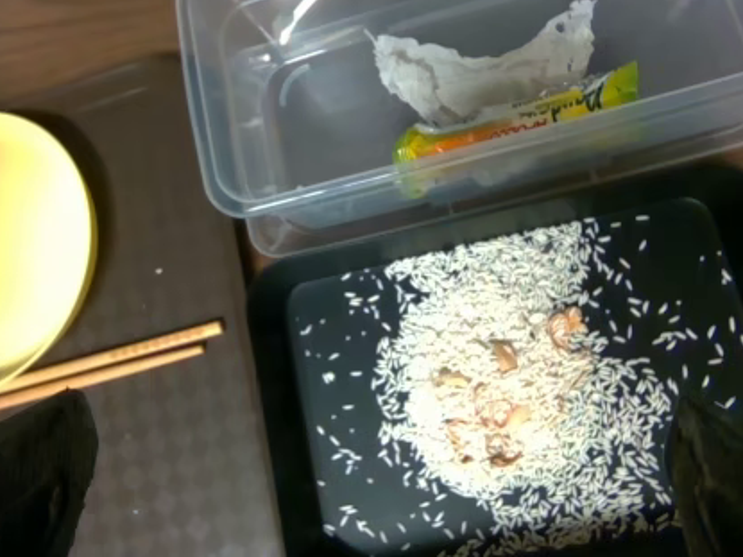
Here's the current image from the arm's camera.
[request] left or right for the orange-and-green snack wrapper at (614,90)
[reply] Right
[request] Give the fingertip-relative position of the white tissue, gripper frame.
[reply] Right by 4.1 centimetres, then up by 1.0 centimetres, then forward by 26.5 centimetres
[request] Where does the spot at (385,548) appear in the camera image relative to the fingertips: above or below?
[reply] Below
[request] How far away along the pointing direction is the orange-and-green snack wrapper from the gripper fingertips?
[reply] About 24.6 centimetres
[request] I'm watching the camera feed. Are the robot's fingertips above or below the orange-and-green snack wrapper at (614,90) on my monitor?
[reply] Below
